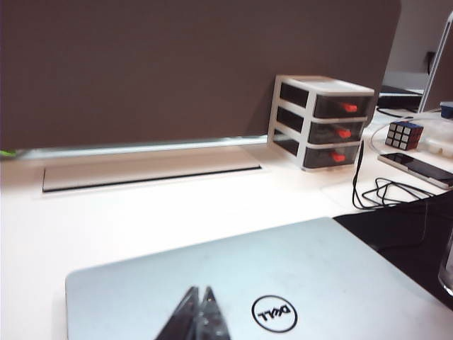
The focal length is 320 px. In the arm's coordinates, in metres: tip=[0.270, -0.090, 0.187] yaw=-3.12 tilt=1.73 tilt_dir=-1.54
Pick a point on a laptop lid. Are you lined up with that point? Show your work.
Laptop lid: at (319, 269)
Spot straight below the gripper: below the image
Gap right in the image: about 0.105 m
Gap up in the image: about 0.207 m
Image right, in the arm's axes = (cos(yaw), sin(yaw)) = (cos(-3.12), sin(-3.12)) = (-1.000, -0.022)
Image up, in the arm's axes = (-sin(yaw), cos(yaw)) = (0.022, -1.000)
Move = gap right * image right + gap up * image up = 0.105 * (-1.000, -0.022) + 0.207 * (0.022, -1.000) = (-0.100, -0.209) m
New position = tip + move = (0.270, -0.090) + (-0.100, -0.209) = (0.170, -0.299) m
Length of the move = sqrt((-0.100)^2 + (-0.209)^2) = 0.232 m
Lined up (within 0.02 m)? 0.232 >= 0.02, so no
